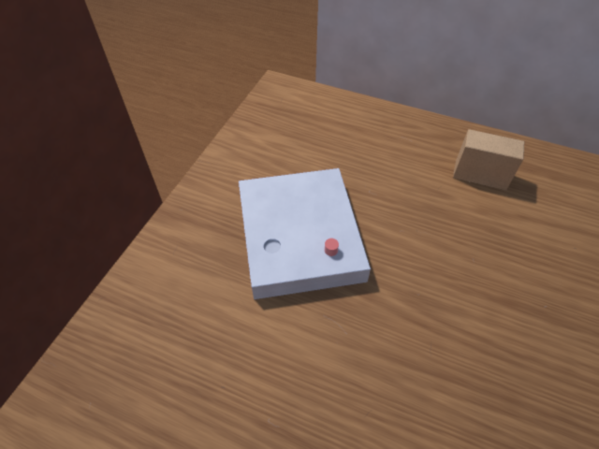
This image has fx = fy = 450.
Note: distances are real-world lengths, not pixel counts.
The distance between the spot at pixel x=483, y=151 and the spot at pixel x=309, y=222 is 21.6 cm.
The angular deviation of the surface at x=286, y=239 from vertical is 90°.
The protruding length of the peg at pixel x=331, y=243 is 1.2 cm.
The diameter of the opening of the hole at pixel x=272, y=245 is 1.8 cm.
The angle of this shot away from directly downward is 37°.
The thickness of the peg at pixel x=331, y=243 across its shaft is 1.4 cm.
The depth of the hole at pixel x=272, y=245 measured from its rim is 0.4 cm.
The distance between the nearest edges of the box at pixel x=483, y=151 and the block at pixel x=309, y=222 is 14.2 cm.
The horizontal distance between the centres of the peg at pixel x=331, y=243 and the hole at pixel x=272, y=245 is 6.1 cm.
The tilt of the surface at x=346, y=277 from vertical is 1°.
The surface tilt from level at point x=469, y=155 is 90°.
